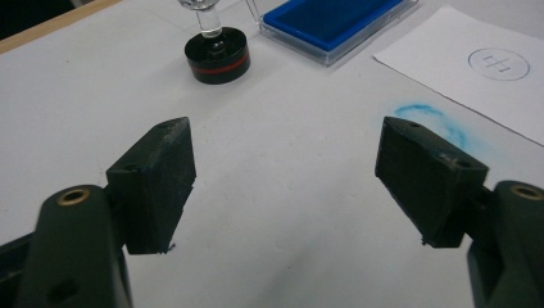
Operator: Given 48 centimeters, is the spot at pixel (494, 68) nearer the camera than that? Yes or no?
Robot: yes
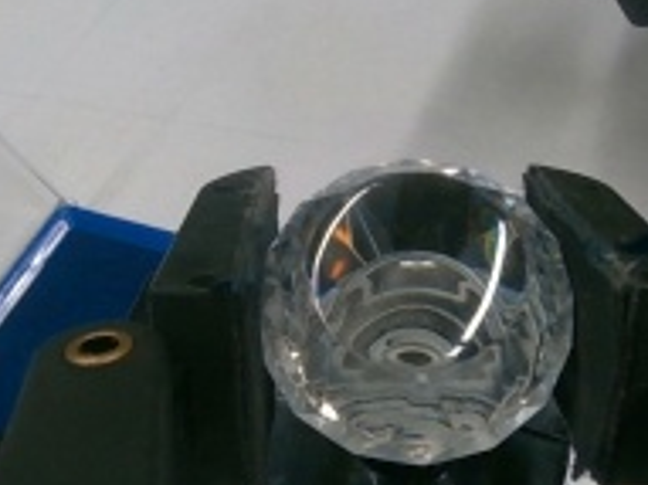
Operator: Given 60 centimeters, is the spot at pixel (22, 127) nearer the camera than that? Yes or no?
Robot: yes
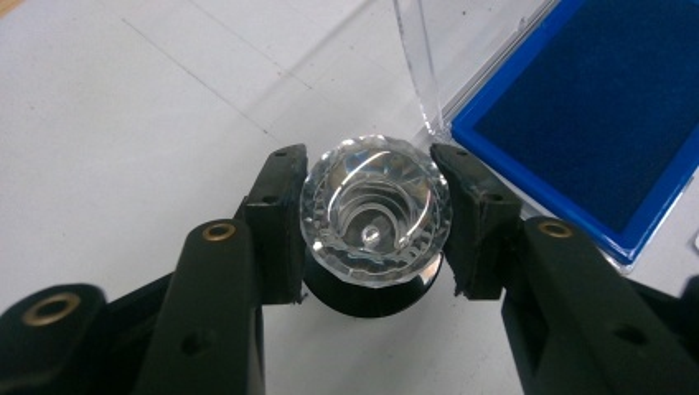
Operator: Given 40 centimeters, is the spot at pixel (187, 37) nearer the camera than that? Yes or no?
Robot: yes
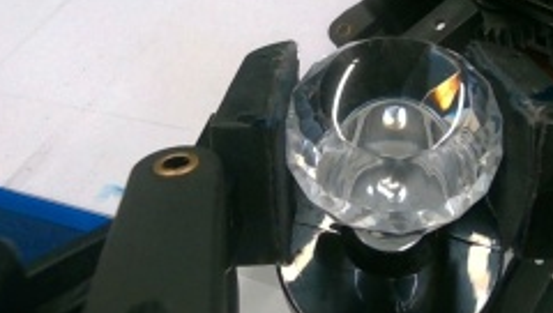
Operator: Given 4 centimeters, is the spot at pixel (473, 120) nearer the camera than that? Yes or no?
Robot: no
